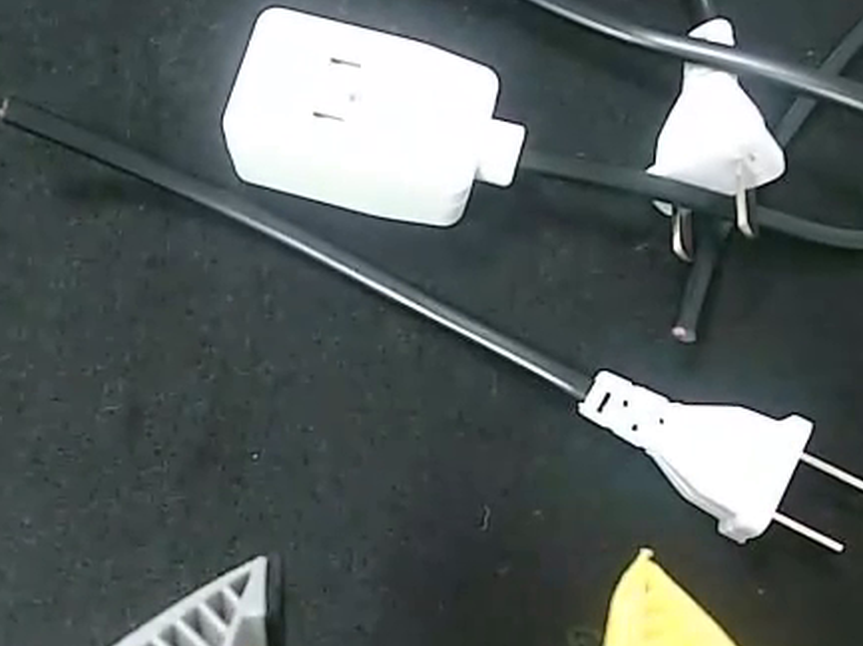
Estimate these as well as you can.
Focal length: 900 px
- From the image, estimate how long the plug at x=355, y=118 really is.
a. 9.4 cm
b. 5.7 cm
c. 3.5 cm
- b
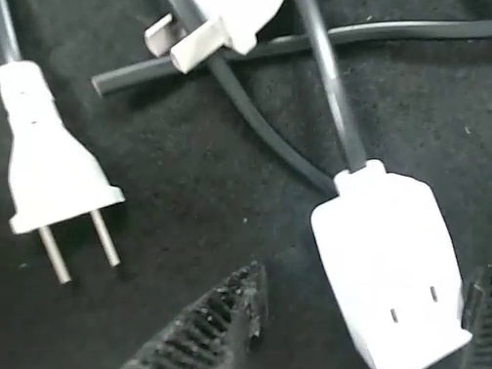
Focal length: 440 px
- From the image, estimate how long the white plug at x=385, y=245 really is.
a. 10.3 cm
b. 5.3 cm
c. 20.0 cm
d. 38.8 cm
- b
